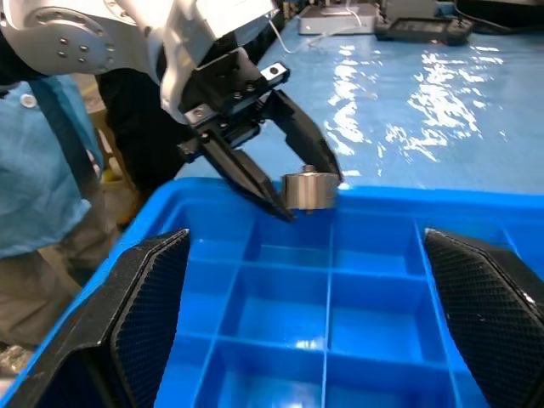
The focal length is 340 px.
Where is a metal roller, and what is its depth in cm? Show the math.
Location: (308, 190)
Endpoints: (282, 188), (337, 188)
Size in the image = 337 - 282 = 55 px
Real size: about 3.4 cm
Depth = focal length * real size / size in the image = 340 * 3.4 / 55 = 21.0 cm
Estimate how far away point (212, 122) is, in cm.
20.4
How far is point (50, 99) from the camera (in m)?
0.58
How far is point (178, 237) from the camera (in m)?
0.09
